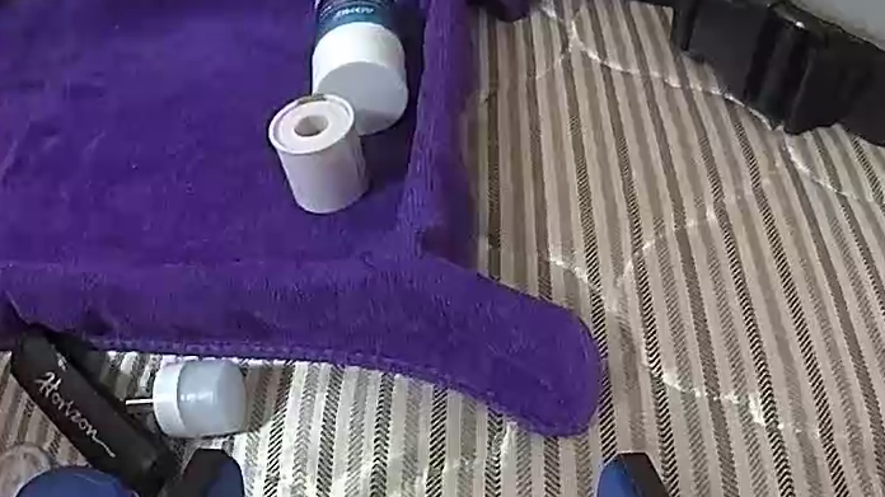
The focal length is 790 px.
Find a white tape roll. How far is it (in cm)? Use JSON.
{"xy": [315, 141], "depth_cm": 25.5}
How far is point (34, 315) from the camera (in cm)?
24.0
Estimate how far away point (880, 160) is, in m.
0.260
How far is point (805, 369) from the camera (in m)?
0.211
